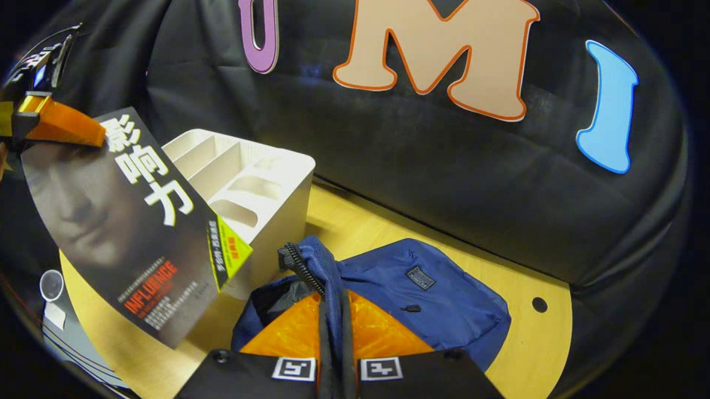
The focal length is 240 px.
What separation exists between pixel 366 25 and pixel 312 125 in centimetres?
31.4

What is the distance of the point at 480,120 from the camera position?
1.218 feet

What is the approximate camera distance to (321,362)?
71 millimetres

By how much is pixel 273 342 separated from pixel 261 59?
2.153ft

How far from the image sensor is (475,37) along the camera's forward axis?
0.884ft

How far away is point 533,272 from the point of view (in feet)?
1.58

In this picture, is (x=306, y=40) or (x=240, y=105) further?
(x=240, y=105)

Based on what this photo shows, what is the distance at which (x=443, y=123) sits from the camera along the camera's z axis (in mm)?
409

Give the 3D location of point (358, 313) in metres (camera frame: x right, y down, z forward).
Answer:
(0.003, 0.069, 0.115)

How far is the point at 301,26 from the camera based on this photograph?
1.276 feet

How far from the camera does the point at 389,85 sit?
40.1cm

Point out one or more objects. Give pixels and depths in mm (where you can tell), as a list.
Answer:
- bookshelf (255, 184): 371 mm
- book (129, 229)
- schoolbag (433, 289): 351 mm

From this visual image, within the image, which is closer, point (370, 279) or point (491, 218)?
point (370, 279)

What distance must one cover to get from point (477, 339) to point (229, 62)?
3.146 feet

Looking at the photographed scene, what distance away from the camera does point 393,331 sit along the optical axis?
9.5 cm

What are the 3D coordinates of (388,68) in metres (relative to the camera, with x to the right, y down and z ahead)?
(0.067, -0.272, 0.376)

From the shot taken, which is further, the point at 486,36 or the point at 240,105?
the point at 240,105

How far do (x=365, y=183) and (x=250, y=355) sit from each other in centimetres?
55.1
